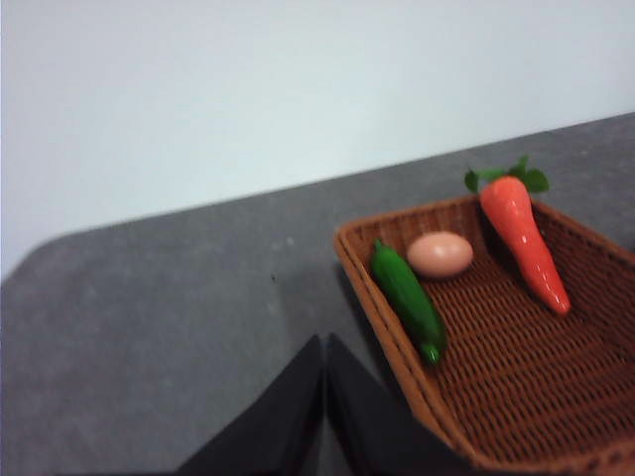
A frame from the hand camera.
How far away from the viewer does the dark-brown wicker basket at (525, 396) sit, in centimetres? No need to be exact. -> Approximately 29cm.
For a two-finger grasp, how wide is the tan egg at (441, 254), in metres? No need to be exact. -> I'd estimate 0.04m.
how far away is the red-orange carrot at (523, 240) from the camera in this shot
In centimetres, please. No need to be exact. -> I'd say 39cm.
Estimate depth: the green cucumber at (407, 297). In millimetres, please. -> I'd estimate 360mm.
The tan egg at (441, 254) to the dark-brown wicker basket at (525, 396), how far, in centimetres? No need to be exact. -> Looks like 14cm.
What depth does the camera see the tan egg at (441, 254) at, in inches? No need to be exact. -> The camera is 16in from the tan egg at (441, 254).
